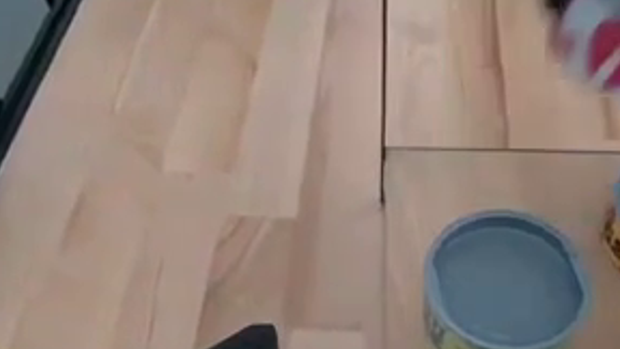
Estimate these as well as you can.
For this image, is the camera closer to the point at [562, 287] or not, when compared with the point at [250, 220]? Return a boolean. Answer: true
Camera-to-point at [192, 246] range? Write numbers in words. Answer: forty-four centimetres
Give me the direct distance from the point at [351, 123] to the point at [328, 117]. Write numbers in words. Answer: two centimetres
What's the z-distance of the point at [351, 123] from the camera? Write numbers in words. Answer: forty-nine centimetres
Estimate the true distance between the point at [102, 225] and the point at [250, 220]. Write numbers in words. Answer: nine centimetres
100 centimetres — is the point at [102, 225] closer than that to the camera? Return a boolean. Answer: true
